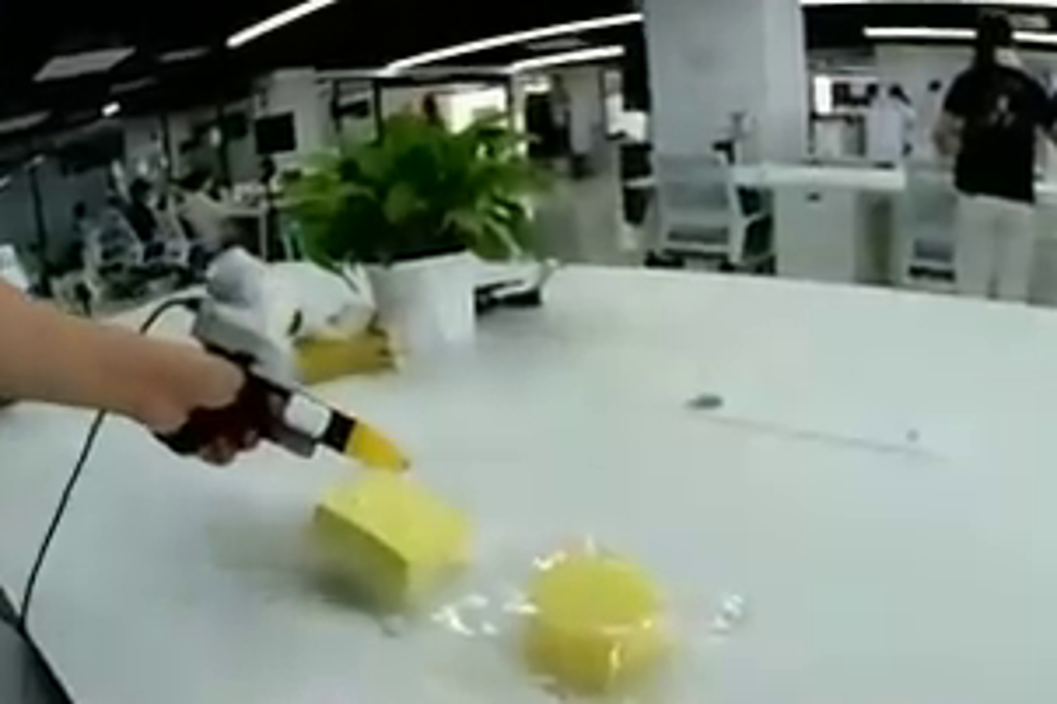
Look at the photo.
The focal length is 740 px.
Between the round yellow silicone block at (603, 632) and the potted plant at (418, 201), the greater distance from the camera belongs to the potted plant.
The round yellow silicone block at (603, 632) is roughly 74 mm across.
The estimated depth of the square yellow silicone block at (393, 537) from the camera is 452 mm.
